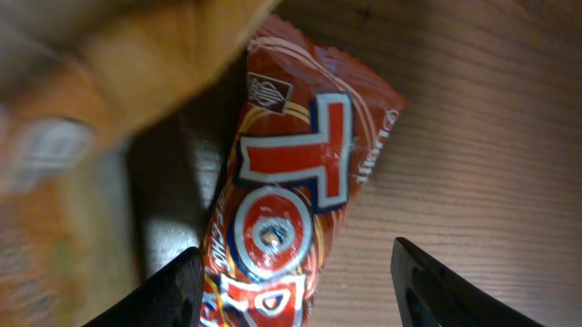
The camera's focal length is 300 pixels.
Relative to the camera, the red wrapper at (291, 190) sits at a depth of 88 mm.
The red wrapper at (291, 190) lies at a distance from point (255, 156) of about 14 mm.
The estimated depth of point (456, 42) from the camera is 105 mm.
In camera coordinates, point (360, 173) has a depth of 97 mm.
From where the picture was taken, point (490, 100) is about 118 mm away.
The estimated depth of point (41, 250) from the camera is 97 mm.
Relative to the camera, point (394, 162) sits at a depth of 117 mm.
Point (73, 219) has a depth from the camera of 96 mm.
